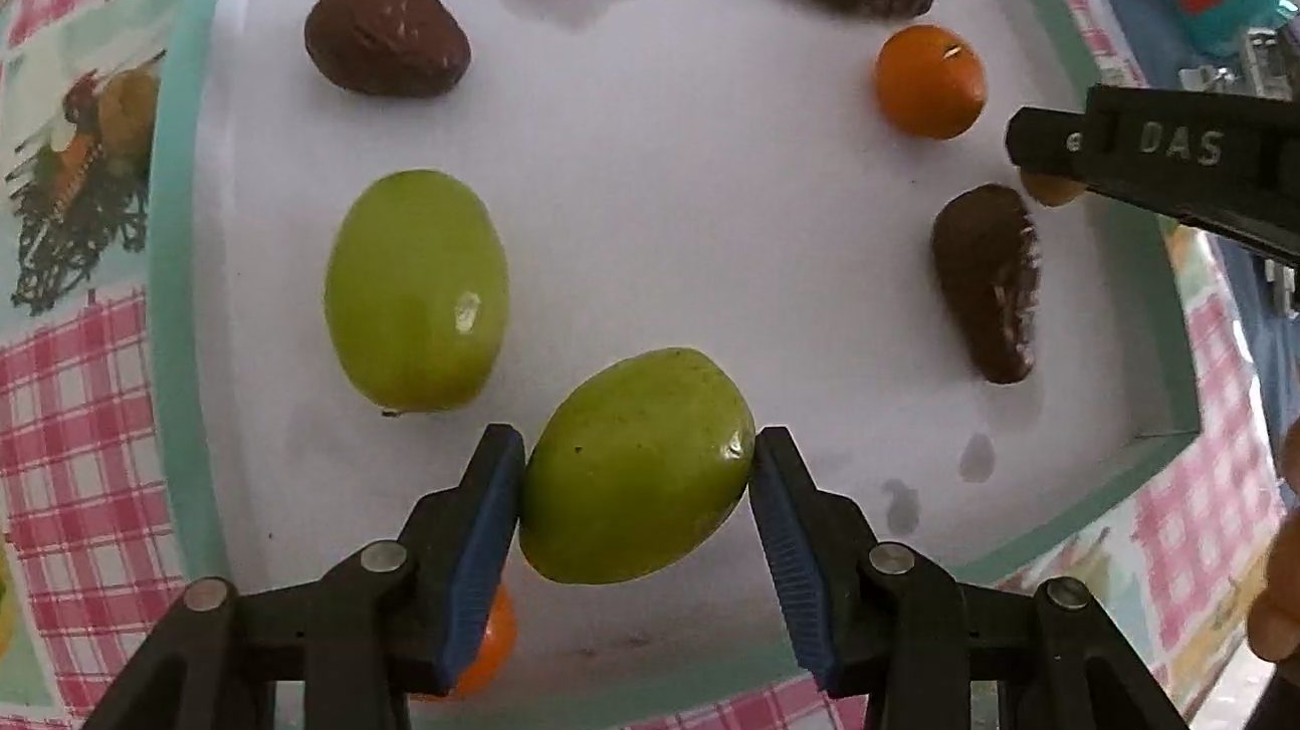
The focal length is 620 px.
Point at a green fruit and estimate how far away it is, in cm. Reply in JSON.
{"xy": [638, 465], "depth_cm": 10.1}
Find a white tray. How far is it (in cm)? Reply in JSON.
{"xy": [682, 157], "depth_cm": 16.2}
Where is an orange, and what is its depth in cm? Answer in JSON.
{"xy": [928, 70], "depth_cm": 15.2}
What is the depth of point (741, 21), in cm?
17.7
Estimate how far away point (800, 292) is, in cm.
15.8
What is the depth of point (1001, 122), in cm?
18.6
